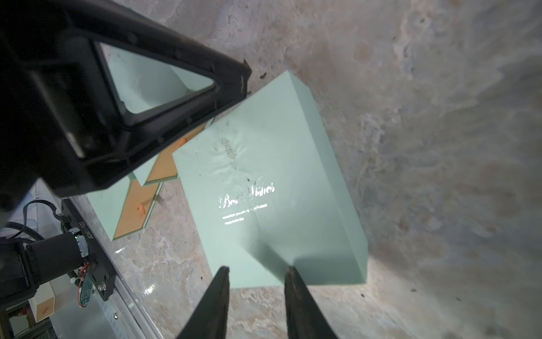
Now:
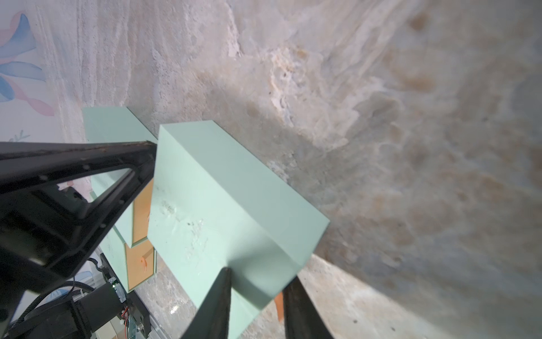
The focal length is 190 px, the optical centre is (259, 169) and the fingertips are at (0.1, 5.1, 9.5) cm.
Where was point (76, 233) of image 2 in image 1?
[126, 138]
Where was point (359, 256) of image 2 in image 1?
[444, 224]
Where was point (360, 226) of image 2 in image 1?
[457, 194]
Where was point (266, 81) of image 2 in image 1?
[394, 24]
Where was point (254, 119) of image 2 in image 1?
[361, 64]
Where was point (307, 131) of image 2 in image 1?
[429, 86]
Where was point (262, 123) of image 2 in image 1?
[370, 70]
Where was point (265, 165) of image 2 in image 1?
[357, 117]
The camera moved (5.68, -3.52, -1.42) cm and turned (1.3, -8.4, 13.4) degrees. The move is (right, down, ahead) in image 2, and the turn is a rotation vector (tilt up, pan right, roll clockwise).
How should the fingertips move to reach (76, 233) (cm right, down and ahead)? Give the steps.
In image 1: (126, 138)
Lens distortion: small
Without the rotation = (126, 138) rotated by (-1.3, 8.4, -13.4) degrees = (161, 171)
Parallax in x = 161 - 76 = 85 px
Pixels from centre = 161 - 259 = -98 px
Depth = (focal length · move right - pixels from centre · move ahead) / parallax = (190 · 5.68 - (-98) · (-1.42)) / 85 = (1079.2 - 139.16) / 85 = 940.04 / 85 = 11.1 cm
Right of the camera ≈ -10.7 cm
Down from the camera ≈ 3.5 cm
From the fingertips = (right, down, depth) - fingertips = (-10.7, 3.5, 11.1) - (0.1, 5.1, 9.5) = (-10.8, -1.6, 1.6) cm
Between the fingers? no
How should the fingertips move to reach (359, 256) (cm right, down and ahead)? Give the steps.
In image 1: (444, 224)
Lens distortion: small
Without the rotation = (444, 224) rotated by (-1.3, 8.4, -13.4) degrees = (519, 183)
Parallax in x = 519 - 359 = 160 px
Pixels from centre = 519 - 259 = 260 px
Depth = (focal length · move right - pixels from centre · move ahead) / parallax = (190 · 5.68 - 260 · (-1.42)) / 160 = (1079.2 - (-369.2)) / 160 = 1448.4 / 160 = 9.1 cm
Right of the camera ≈ 4.8 cm
Down from the camera ≈ 3.9 cm
From the fingertips = (right, down, depth) - fingertips = (4.8, 3.9, 9.1) - (0.1, 5.1, 9.5) = (4.7, -1.2, -0.4) cm
Between the fingers? maybe
